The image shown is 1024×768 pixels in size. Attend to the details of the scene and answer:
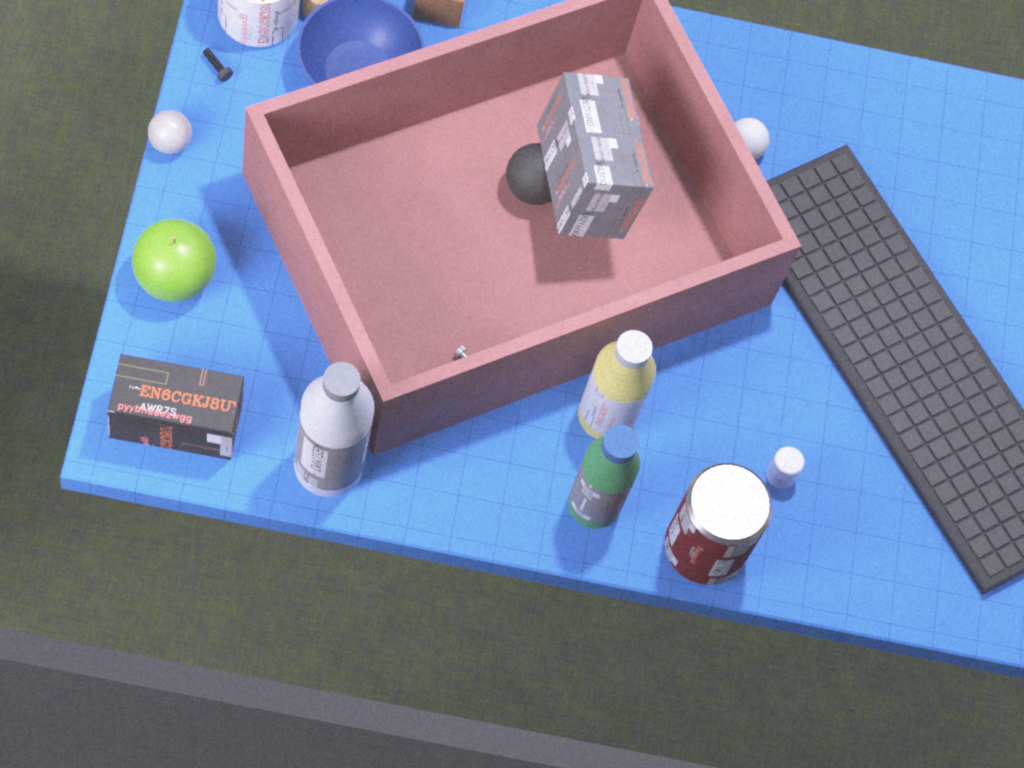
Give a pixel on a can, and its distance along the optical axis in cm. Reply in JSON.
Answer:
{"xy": [718, 523], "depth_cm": 207.2}

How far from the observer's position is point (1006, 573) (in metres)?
2.191

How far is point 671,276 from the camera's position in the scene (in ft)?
7.483

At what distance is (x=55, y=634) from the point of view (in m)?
2.953

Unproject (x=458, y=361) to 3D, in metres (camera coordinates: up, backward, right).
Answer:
(0.019, -2.091, -0.045)

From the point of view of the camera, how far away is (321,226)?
2.257 m

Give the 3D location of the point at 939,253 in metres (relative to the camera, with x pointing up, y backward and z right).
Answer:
(0.122, -2.329, 0.401)

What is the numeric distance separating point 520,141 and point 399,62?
170 mm

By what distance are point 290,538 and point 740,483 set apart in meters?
1.060

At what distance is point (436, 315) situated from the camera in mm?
2235

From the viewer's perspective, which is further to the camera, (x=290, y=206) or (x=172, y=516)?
(x=172, y=516)

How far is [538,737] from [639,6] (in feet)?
2.950

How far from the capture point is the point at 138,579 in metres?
2.993

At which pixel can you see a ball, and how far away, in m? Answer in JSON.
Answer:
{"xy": [169, 132], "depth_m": 2.237}

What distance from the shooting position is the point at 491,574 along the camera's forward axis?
3051 millimetres

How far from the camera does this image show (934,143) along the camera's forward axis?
2377 millimetres

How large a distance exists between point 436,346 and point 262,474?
0.649 feet

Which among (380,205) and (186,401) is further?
(380,205)
